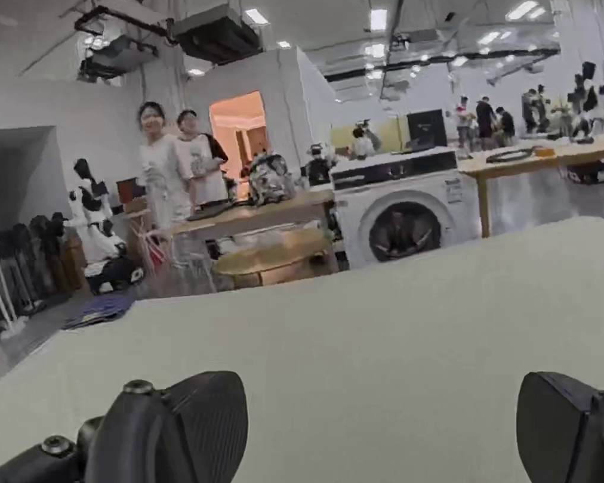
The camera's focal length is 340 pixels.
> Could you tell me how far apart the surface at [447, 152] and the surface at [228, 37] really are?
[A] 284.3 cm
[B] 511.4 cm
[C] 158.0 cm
B
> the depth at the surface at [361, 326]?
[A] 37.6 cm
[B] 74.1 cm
B
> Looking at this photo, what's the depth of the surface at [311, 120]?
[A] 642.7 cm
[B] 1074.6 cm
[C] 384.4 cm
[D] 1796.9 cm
A
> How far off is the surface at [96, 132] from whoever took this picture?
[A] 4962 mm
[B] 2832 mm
A
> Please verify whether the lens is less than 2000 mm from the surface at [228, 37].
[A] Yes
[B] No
B
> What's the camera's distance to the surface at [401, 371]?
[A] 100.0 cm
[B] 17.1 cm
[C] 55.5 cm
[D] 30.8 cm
C
